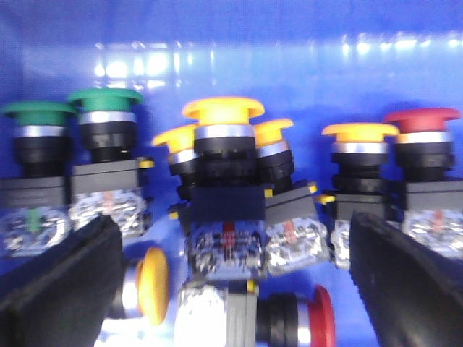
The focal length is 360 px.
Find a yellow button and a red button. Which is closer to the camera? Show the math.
Yellow button: pixel (224, 110), depth ≈ 15.4 cm
Red button: pixel (420, 119), depth ≈ 18.4 cm
Depths: 15.4 < 18.4
Closer to the camera: yellow button
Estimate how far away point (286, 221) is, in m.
0.178
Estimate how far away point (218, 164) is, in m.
0.154
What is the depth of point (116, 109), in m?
0.177
